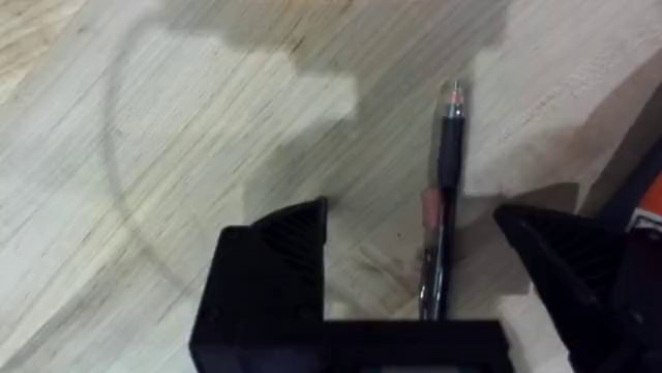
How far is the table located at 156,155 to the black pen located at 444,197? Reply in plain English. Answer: ~15.5 cm
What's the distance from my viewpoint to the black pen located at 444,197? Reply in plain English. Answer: The depth is 20.0 cm.
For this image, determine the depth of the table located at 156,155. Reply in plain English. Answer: 20.1 cm from the camera.
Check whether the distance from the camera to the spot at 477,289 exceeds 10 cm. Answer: yes
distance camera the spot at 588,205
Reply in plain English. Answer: I'd say 20.7 cm.
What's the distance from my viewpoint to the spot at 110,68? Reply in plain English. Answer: 19.0 cm, roughly.
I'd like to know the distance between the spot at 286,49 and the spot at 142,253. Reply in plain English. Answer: I'd say 13.9 cm.
